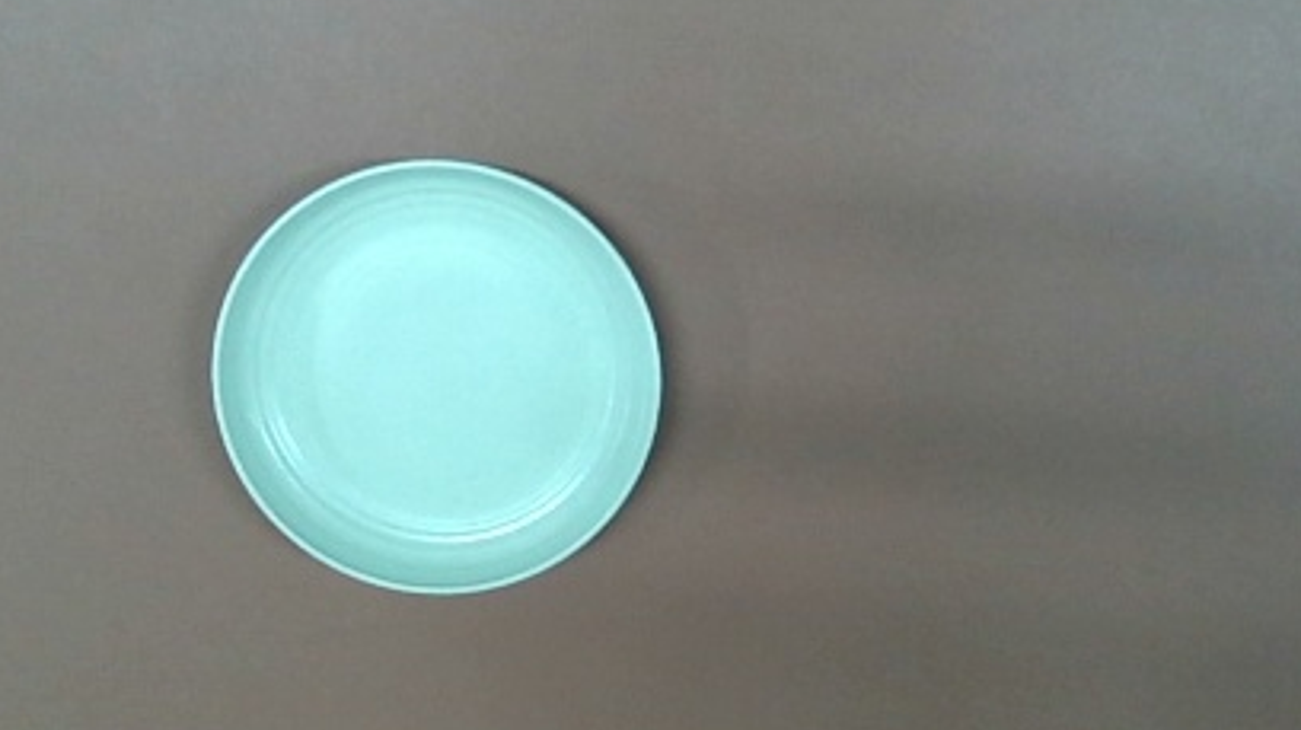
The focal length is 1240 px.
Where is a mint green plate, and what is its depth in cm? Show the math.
Location: (435, 349)
Edge pixels: (215, 376), (658, 376)
Span in the image = 658 - 215 = 443 px
True span ≈ 19.7 cm
Depth = focal length × true span / span in the image = 1240 × 19.7 / 443 = 55.1 cm
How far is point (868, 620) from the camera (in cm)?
60.8
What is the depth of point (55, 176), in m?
0.549
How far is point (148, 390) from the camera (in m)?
0.573
